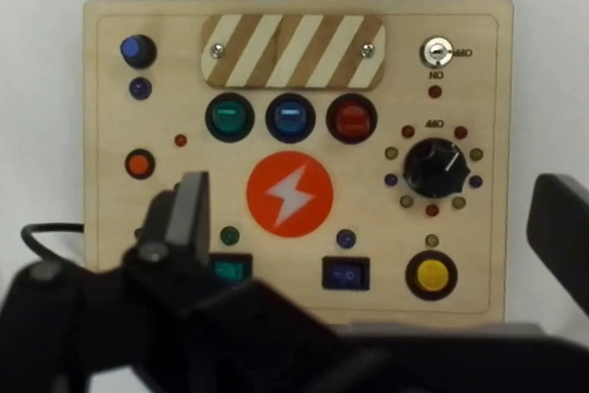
Q: Where along the depth axis is the wooden board, counting from the camera in centimetres?
A: 26.9 cm
Q: i wonder if the round red button at (x=350, y=119) is wider than 5 cm
A: no
Q: At what distance from the camera does the round red button at (x=350, y=119) appear in centimetres?
A: 26.1 cm
Q: What's the distance from my viewpoint to the smaller orange-red button at (x=138, y=163) in centimetres?
A: 27.4 cm
